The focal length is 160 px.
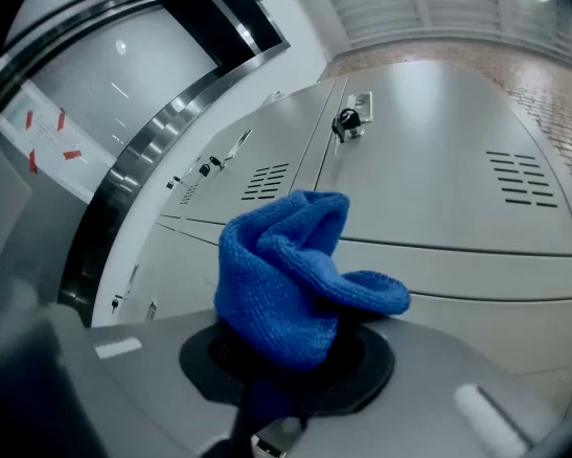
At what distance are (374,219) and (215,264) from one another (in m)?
0.185

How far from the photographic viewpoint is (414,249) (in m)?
0.091

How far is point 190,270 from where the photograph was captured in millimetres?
218

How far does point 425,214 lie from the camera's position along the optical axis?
9.5 centimetres

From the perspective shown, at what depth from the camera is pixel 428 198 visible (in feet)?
0.319

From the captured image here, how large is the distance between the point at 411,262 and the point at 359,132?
16.5cm

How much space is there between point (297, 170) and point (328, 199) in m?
0.116

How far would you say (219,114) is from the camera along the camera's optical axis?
2.256 ft

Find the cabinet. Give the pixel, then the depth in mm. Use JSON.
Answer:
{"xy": [436, 181], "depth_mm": 97}

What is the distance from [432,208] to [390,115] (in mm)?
149

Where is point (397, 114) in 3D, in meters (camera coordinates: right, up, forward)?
(0.145, 0.148, 0.148)

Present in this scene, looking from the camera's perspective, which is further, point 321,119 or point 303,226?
point 321,119

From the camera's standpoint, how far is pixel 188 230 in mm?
285

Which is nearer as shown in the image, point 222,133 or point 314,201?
point 314,201

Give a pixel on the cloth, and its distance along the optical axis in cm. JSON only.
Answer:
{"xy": [291, 276], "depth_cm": 6.5}

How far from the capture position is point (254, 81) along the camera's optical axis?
0.815m

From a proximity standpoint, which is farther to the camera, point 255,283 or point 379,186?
point 379,186

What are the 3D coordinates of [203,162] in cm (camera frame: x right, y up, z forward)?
(-28.7, 22.6, 48.5)

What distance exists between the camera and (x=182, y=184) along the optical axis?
509 mm
